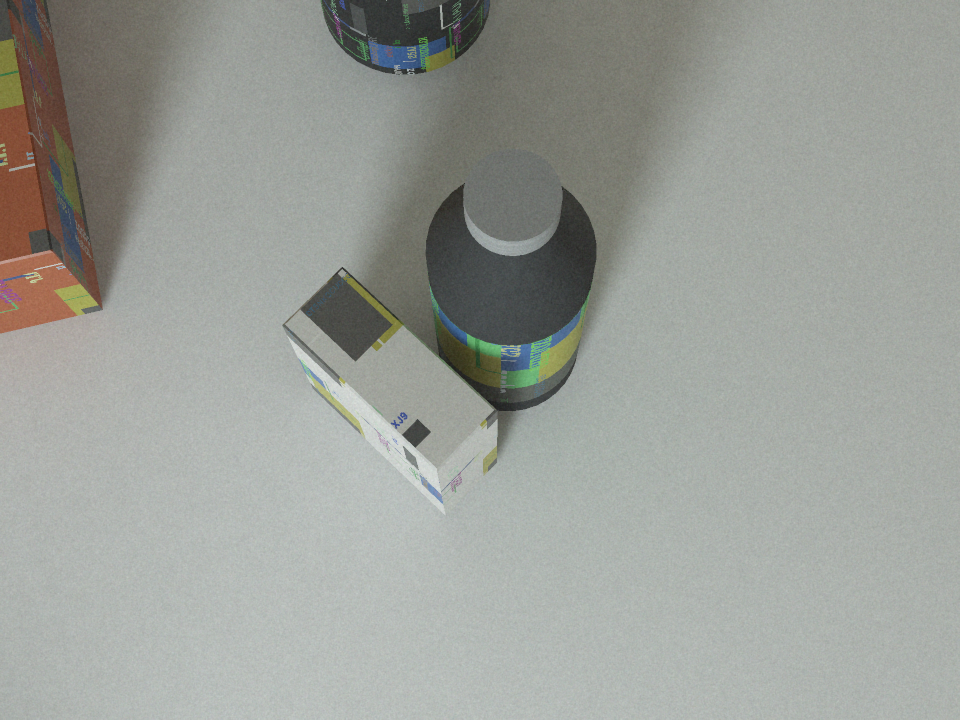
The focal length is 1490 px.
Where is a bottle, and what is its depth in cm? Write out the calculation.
Location: (511, 279)
Edge pixels: (429, 280), (591, 280)
Span in pixels = 591 - 429 = 162 px
True span ≈ 5.3 cm
Distance from the camera = focal length × true span / span in pixels = 1490 × 5.3 / 162 = 48.7 cm
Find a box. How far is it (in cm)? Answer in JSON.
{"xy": [394, 390], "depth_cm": 50.8}
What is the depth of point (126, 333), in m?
0.61
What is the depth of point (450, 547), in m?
0.59
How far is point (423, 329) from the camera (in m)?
0.61
